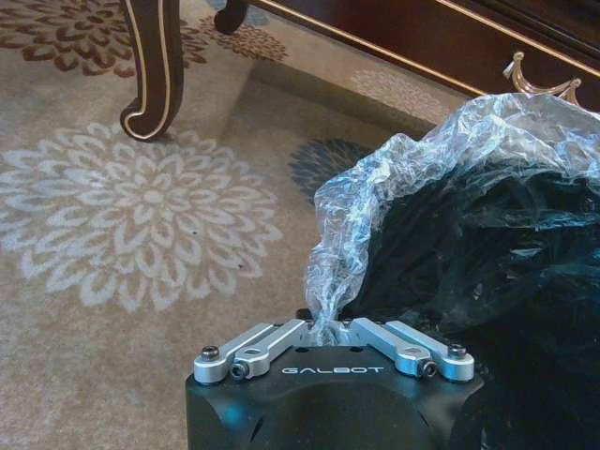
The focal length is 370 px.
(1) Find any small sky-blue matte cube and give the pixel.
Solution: I can't tell, because I don't see any small sky-blue matte cube.
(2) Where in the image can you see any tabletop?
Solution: I can't spot any tabletop.
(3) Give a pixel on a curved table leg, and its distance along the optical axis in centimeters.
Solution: (154, 67), 63.8 cm
